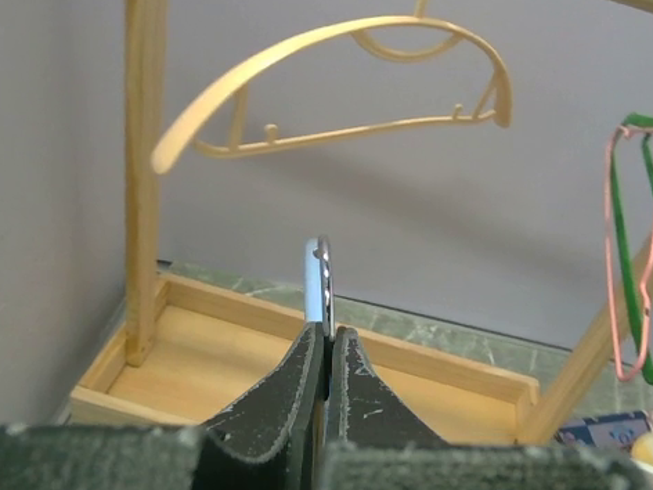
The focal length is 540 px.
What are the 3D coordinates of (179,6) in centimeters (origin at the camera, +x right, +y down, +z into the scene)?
(-17.7, -28.8, 67.8)

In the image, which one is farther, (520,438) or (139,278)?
(520,438)

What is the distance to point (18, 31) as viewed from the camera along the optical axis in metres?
0.45

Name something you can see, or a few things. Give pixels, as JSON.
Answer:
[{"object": "light blue wavy hanger", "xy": [318, 277]}]

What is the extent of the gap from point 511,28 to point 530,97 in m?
0.09

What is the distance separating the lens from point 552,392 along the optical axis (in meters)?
0.63

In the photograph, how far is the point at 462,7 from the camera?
64.8cm

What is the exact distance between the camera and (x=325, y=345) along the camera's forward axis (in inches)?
4.92

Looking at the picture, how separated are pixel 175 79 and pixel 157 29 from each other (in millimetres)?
248

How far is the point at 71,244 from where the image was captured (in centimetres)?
61.7

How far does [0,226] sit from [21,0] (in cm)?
18.3

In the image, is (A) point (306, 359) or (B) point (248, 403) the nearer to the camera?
(B) point (248, 403)

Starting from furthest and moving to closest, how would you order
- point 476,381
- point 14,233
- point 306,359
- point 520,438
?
point 476,381 > point 520,438 > point 14,233 > point 306,359

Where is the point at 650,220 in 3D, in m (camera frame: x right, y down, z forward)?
(0.482, -0.036, 0.776)

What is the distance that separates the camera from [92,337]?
0.73 meters

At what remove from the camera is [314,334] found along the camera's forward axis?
0.13 metres

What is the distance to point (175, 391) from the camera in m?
0.69

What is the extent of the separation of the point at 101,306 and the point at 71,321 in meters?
0.08
